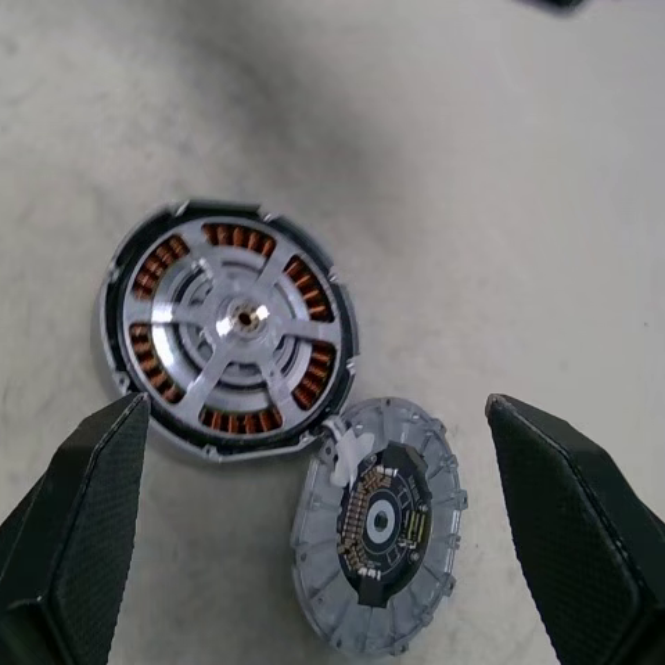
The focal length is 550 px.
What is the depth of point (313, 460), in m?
0.18
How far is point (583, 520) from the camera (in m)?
0.07
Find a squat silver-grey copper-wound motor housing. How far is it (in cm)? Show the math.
Position in the image: (229, 322)
Edges: (141, 224), (447, 595)
Size in pixels = sqrt((447 - 141)^2 + (595 - 224)^2) = 481 px
Physical size ≈ 16.3 cm
Depth = focal length * physical size / size in pixels = 550 * 16.3 / 481 = 18.6 cm
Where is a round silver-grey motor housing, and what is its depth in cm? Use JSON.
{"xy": [376, 539], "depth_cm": 17.7}
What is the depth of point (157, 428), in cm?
17.4
